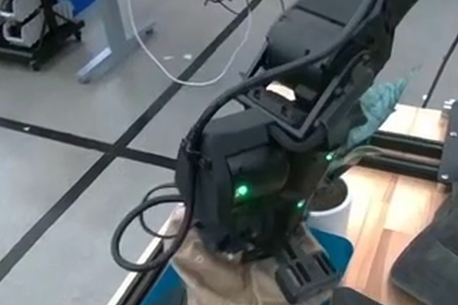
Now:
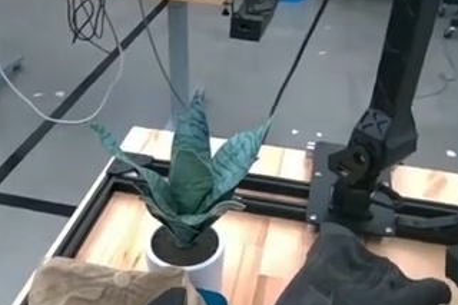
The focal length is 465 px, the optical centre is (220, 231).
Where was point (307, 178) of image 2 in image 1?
[441, 138]
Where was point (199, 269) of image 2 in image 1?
[326, 216]
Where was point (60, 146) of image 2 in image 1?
[186, 107]
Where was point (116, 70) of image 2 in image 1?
[243, 32]
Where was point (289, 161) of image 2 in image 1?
[423, 120]
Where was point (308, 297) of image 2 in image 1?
[433, 252]
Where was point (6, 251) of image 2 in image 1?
[135, 202]
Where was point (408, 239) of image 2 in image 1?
out of view
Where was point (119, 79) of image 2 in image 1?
[245, 41]
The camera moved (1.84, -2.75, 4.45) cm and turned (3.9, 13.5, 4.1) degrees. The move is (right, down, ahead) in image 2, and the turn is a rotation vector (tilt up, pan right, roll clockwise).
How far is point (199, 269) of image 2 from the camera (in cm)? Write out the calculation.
In image 1: (326, 216)
Lens distortion: small
Without the rotation = (326, 216) rotated by (-3.9, -13.5, -4.1) degrees = (215, 244)
Shift in y = 244 - 269 = -25 px
Pixels from centre = 244 - 231 = 13 px
Depth = (focal length * move down - pixels from centre * move ahead) / shift = (465 * (-2.75) - 13 * 4.45) / (-25) = (-1278.75 - 57.85) / (-25) = -1336.6 / (-25) = 53.5 cm
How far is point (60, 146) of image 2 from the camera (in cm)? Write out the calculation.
In image 1: (186, 107)
Lens distortion: small
Without the rotation = (186, 107) rotated by (-3.9, -13.5, -4.1) degrees = (65, 142)
Shift in x = 65 - 60 = 5 px, too small to triangulate
Depth: about 247.0 cm
